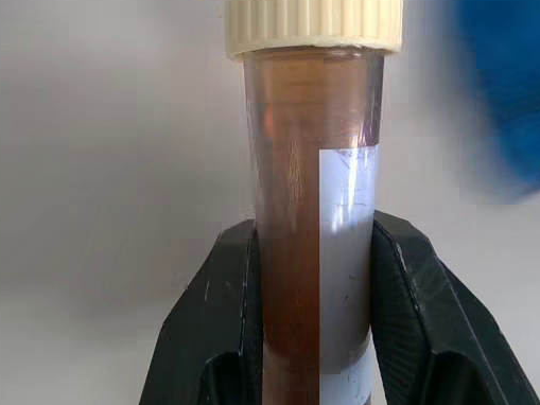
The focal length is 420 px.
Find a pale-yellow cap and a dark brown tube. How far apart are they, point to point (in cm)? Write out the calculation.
Pale-yellow cap: at (301, 7), depth ≈ 6.7 cm
Dark brown tube: at (313, 98), depth ≈ 7.1 cm
Offset in the image plane ≈ 1.4 cm
Depth offset = 7.1 - 6.7 = 0.4 cm
Total distance = √(offset in the image plane² + depth offset²) = √(1.4² + 0.4²) = 1.5 cm
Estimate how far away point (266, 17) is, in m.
0.069
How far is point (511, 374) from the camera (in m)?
0.057
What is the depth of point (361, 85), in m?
0.073
